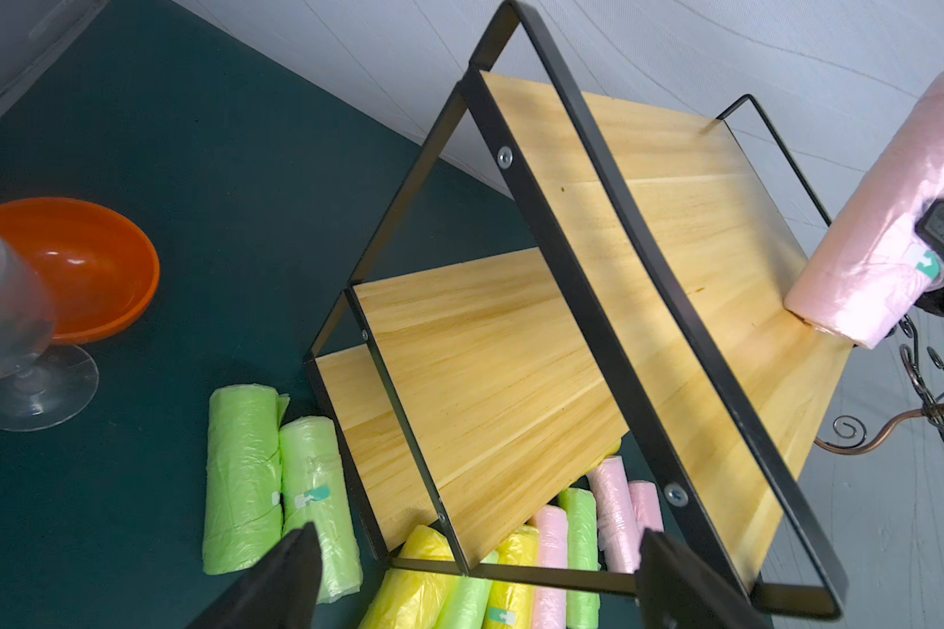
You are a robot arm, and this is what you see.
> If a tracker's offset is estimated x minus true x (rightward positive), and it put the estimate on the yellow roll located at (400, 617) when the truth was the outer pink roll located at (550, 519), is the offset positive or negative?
negative
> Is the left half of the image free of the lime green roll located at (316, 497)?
no
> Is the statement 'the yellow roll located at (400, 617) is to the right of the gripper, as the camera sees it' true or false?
false
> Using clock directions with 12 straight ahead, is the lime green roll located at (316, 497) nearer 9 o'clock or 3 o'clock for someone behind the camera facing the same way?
9 o'clock
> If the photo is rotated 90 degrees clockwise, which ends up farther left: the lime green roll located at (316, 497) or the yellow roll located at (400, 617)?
the yellow roll
